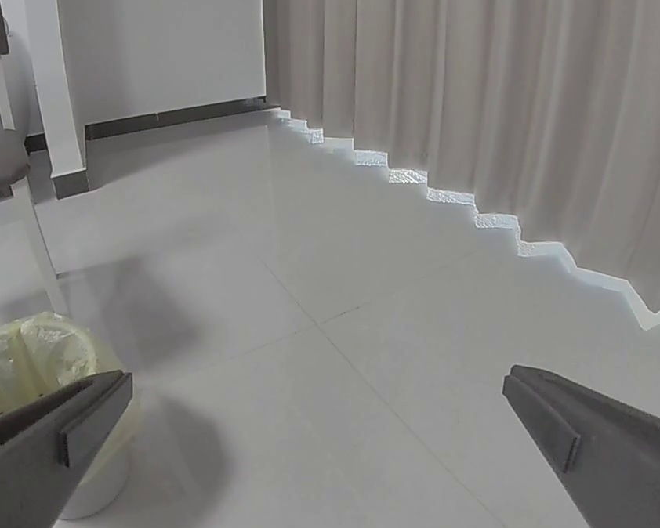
Operator: In this picture, how far from the camera is pixel 255,347? Reply in plain English.
Robot: Approximately 85.7 cm.
Operator: Report the point-to-point distance between pixel 255,347 and pixel 487,259. Reply in plain English.
Robot: Around 67.3 cm.
Operator: Need depth of pixel 179,238 from the camera. Reply in plain English.
Robot: The camera is 118.8 cm from pixel 179,238.
Operator: what depth is pixel 487,259 at
Reply in plain English.
Robot: I'd say 111.8 cm.
Operator: Tell me: pixel 250,117 or pixel 578,37, which is nearer the camera? Reply in plain English.
Robot: Pixel 578,37 is nearer the lens.
Operator: please estimate depth for pixel 166,347
Reply in plain English.
Robot: Roughly 84.3 cm.
